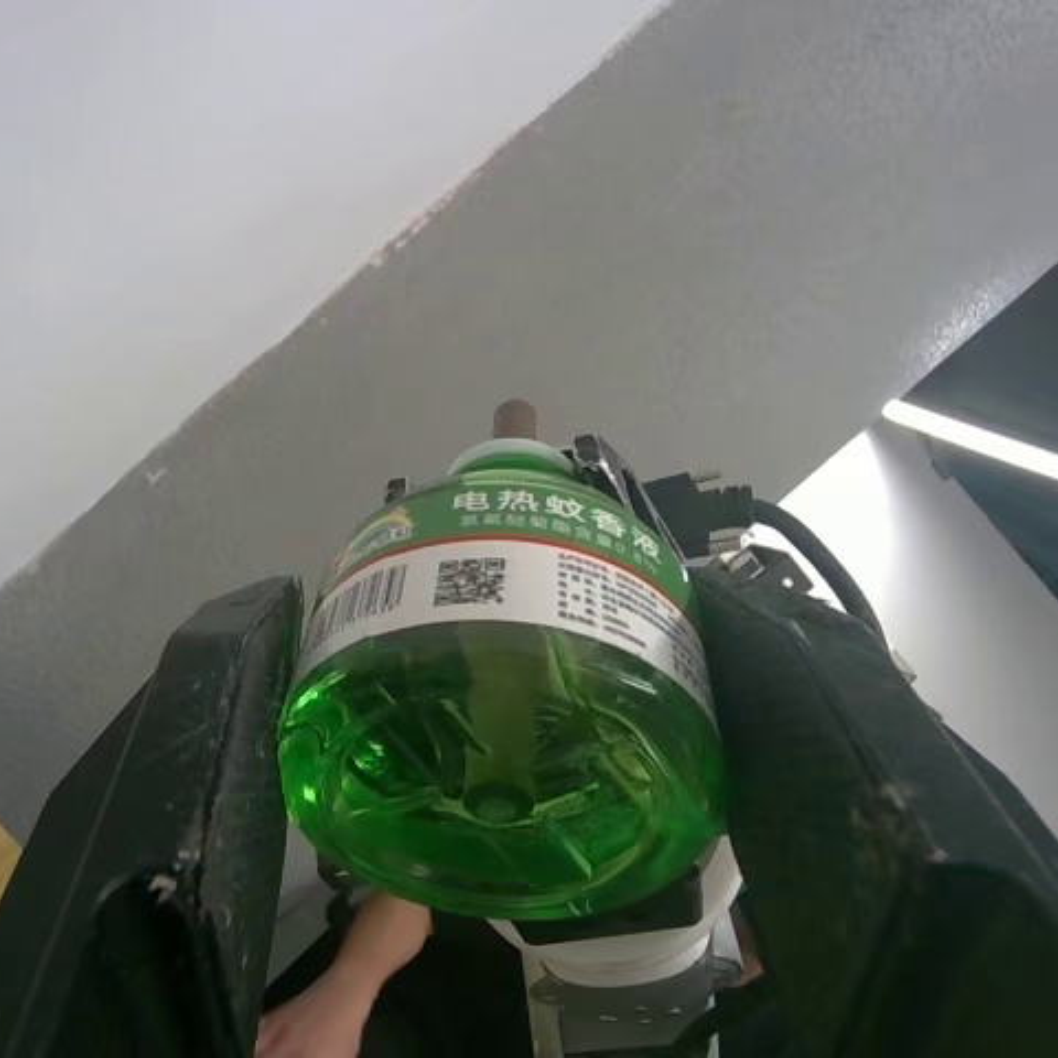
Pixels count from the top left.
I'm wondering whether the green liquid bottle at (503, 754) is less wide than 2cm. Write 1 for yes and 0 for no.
0
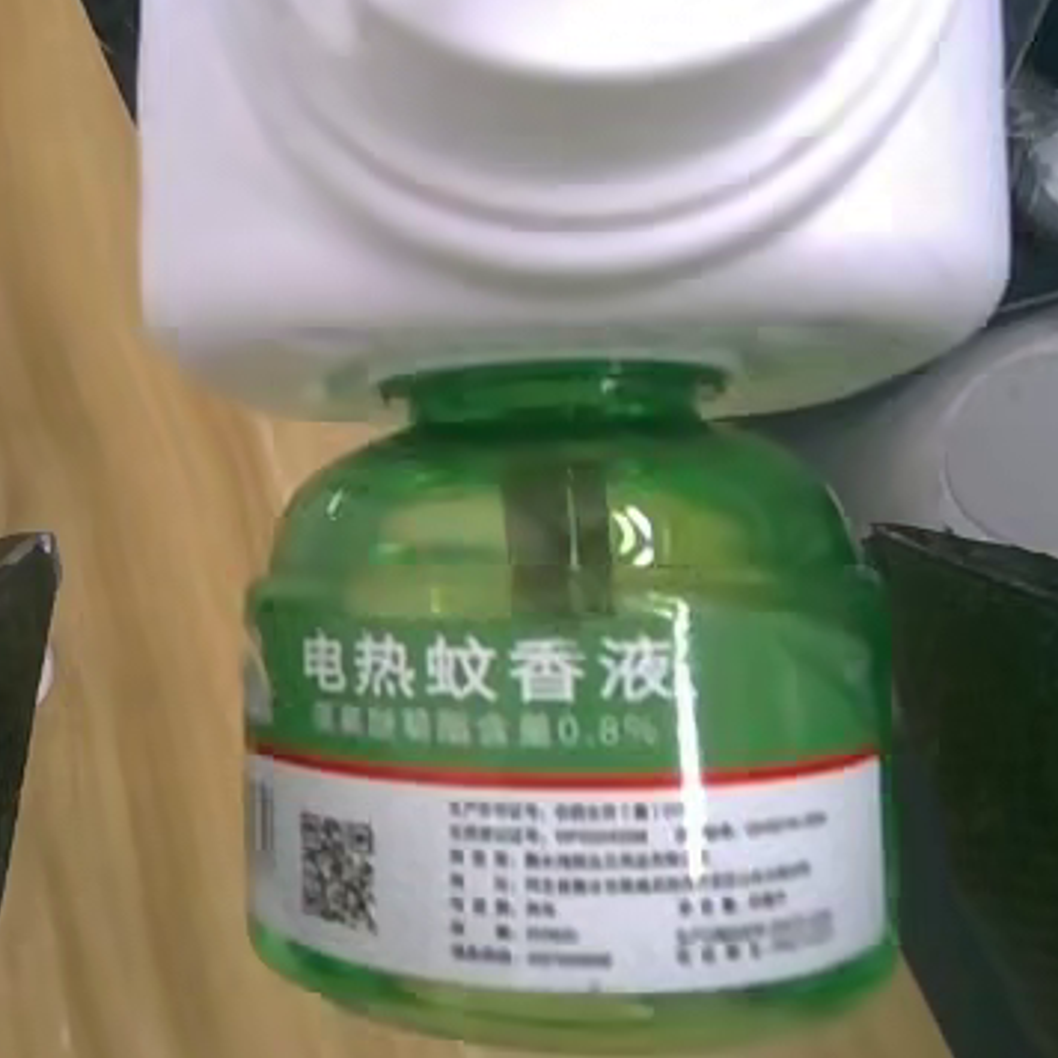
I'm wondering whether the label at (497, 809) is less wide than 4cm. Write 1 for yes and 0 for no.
1
